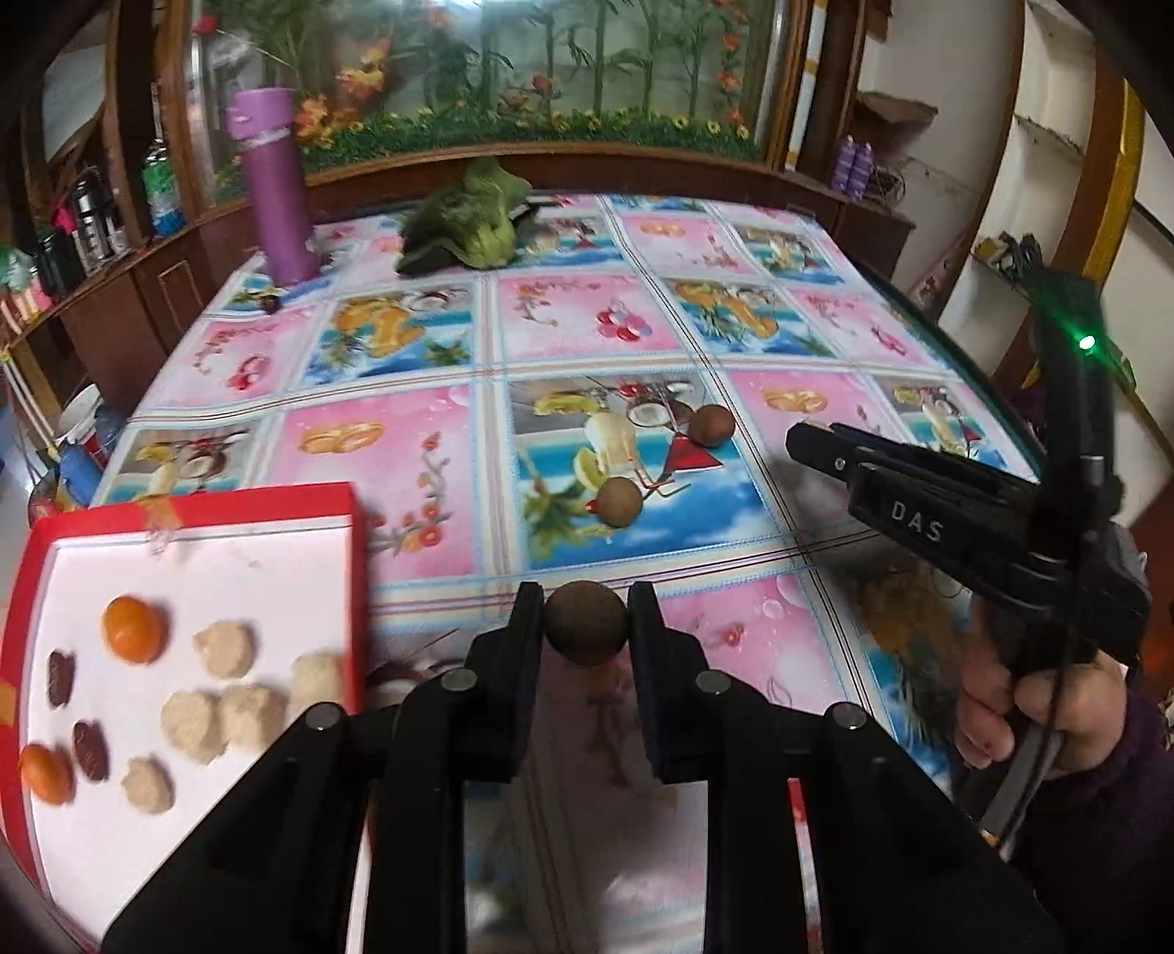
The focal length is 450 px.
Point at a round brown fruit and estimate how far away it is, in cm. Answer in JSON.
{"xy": [585, 617], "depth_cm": 10.9}
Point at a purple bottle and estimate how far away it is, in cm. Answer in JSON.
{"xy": [845, 153], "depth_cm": 99.2}
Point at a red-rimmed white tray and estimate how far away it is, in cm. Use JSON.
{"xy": [271, 558], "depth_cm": 17.5}
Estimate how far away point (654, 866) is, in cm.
11.5
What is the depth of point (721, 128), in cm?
102.8
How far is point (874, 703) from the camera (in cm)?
15.4
